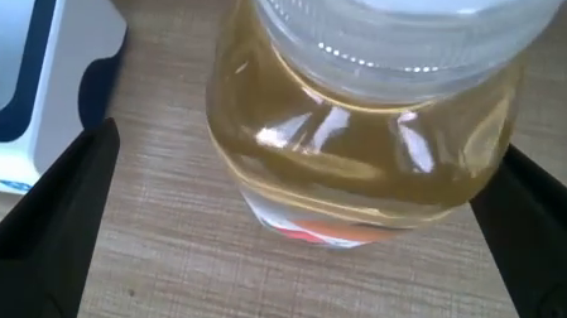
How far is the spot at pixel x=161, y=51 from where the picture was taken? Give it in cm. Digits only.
25.1

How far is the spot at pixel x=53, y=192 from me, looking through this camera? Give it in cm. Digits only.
8.5

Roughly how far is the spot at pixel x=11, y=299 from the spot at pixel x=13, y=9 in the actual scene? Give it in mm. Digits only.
174

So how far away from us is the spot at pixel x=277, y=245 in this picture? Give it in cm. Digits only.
21.7

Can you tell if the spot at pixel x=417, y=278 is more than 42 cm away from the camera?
No.

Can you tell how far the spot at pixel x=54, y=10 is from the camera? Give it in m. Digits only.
0.185

